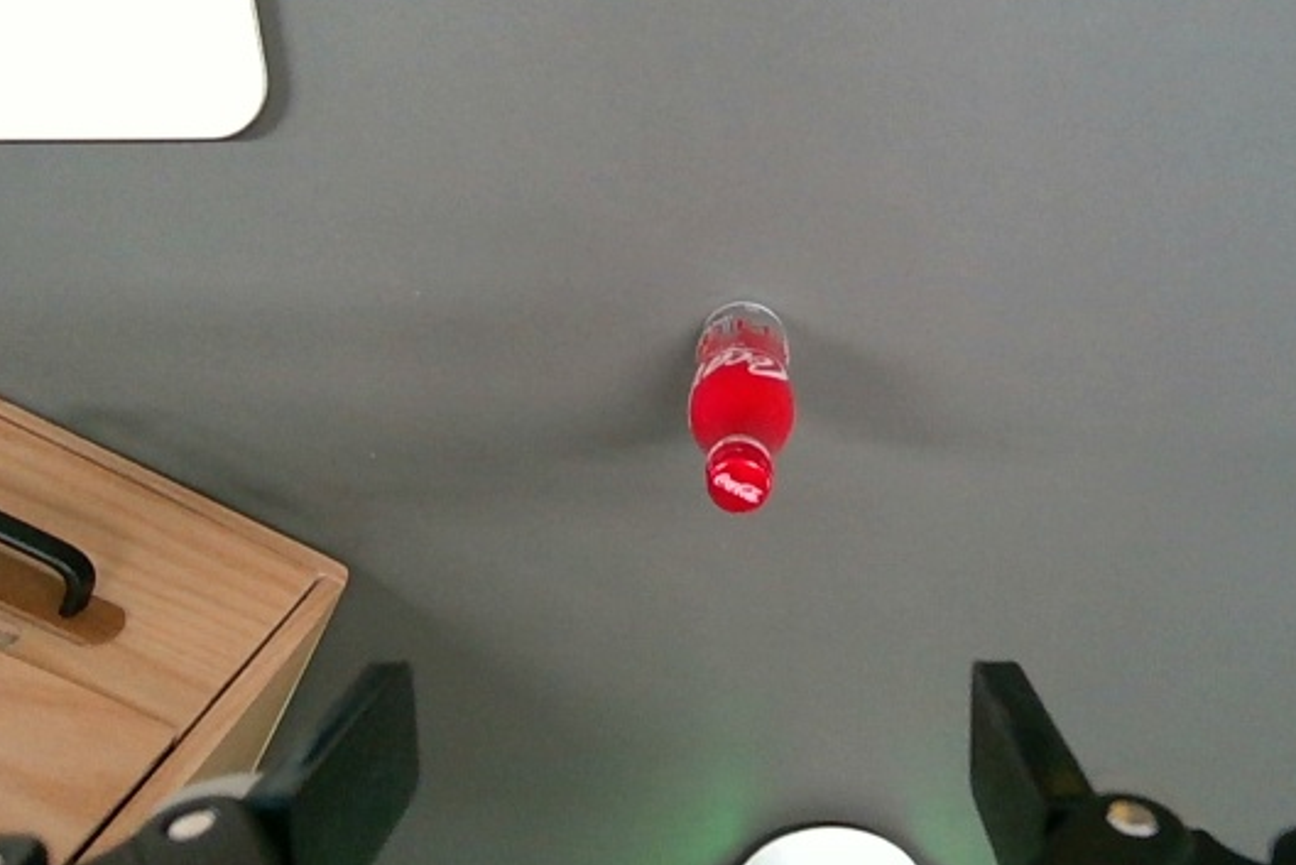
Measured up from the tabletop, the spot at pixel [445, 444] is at 0 millimetres.
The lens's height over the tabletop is 533 millimetres.
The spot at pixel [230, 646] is 105 millimetres above the tabletop.
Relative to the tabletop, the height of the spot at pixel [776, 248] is 0 millimetres.
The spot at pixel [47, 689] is 174 millimetres above the tabletop.
